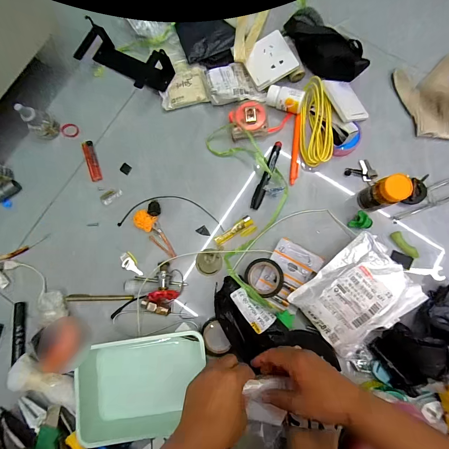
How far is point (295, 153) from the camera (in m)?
0.49
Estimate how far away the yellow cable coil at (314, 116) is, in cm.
48.0
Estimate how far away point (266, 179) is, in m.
0.48
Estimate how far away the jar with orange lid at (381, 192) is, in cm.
43.8
